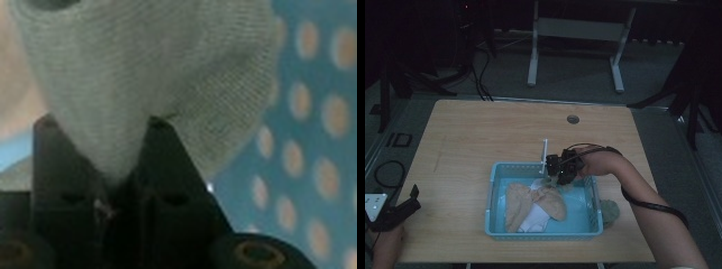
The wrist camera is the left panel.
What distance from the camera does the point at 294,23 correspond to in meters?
0.165

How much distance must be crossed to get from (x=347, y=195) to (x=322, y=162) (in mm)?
11

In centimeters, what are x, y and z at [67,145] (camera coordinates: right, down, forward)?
(-1.9, 0.2, 10.2)

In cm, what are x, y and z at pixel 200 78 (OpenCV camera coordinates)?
(0.4, -1.1, 12.2)

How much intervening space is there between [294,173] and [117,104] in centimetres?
8.8

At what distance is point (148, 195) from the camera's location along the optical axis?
0.277 ft

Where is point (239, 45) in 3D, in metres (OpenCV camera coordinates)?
(0.011, -0.016, 0.116)

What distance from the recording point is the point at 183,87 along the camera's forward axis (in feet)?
0.399

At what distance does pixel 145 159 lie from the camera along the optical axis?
0.095 meters

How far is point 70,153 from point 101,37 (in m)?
0.022

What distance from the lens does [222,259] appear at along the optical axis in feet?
0.246

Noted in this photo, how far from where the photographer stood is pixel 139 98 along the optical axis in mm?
94

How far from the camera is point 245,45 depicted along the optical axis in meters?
0.117

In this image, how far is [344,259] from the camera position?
15.0 centimetres

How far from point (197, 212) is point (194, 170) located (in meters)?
0.012

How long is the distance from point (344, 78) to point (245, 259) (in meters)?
0.082

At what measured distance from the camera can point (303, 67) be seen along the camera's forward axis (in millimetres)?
162

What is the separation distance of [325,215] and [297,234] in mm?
13
